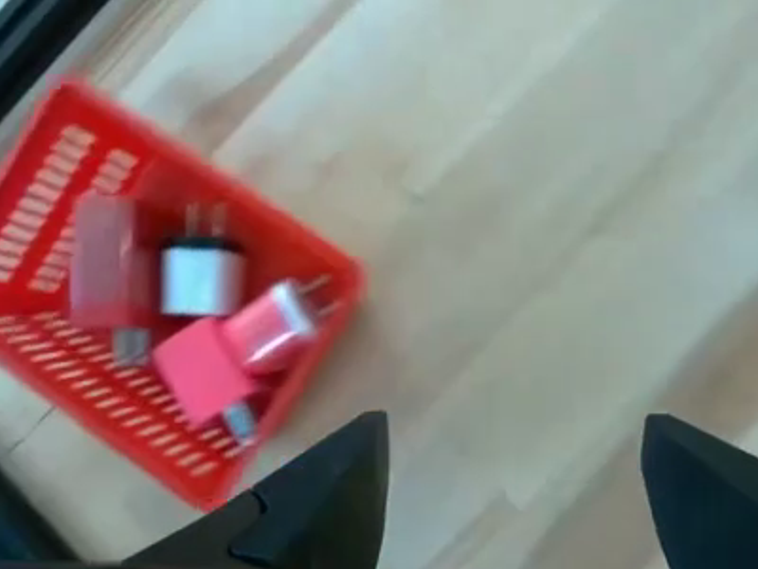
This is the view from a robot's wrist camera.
In a left-right mirrored copy of this photo, which side shows the metal prong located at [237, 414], left or right?
A) right
B) left
Answer:
A
Mirror this picture across its vertical midline: is the metal prong now left or right of centre?
A) right
B) left
Answer:
A
